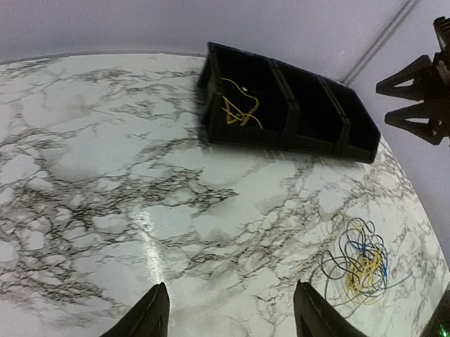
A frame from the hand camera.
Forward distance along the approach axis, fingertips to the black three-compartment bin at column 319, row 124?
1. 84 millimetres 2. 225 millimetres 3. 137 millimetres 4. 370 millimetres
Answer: 4. 370 millimetres
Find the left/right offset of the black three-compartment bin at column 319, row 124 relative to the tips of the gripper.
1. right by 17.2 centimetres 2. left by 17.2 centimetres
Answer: 1. right by 17.2 centimetres
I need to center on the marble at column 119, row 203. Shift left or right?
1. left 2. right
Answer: 1. left
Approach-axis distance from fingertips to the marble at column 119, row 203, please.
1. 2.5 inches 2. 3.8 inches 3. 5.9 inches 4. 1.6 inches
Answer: 3. 5.9 inches
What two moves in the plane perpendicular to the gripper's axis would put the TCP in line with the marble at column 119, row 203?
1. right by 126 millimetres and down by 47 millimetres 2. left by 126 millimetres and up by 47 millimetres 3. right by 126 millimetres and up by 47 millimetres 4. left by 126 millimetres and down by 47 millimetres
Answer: 4. left by 126 millimetres and down by 47 millimetres
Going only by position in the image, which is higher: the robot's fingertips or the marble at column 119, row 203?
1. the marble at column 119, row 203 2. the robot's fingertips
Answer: 1. the marble at column 119, row 203
